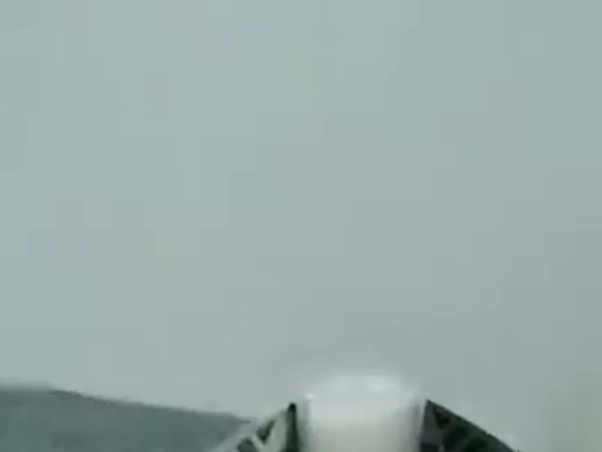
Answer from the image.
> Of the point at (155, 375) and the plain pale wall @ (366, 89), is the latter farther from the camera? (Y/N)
N
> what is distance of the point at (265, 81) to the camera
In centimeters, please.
Roughly 53.9 cm
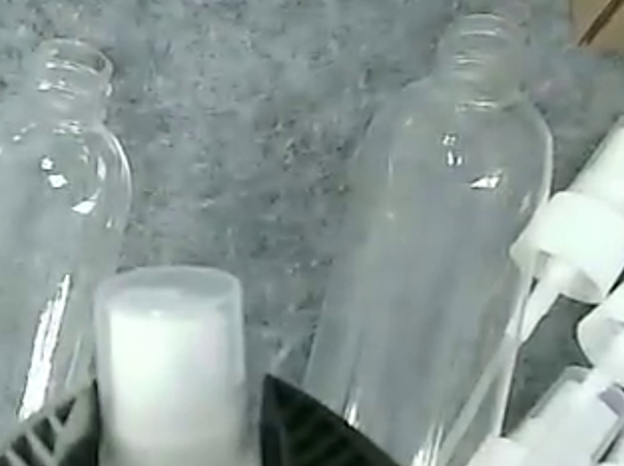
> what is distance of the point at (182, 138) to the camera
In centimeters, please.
Roughly 22.3 cm
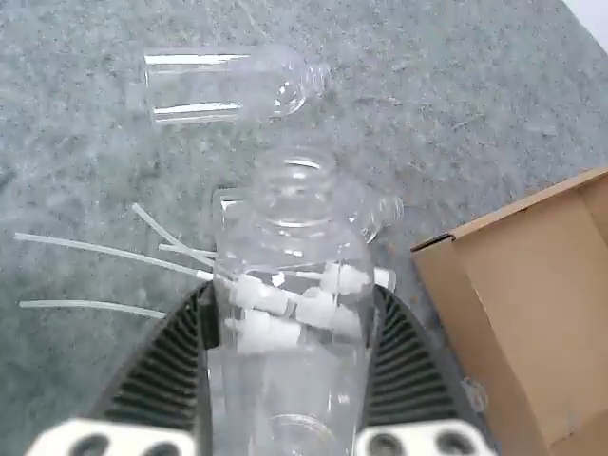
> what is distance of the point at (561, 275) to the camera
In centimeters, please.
Roughly 32.6 cm
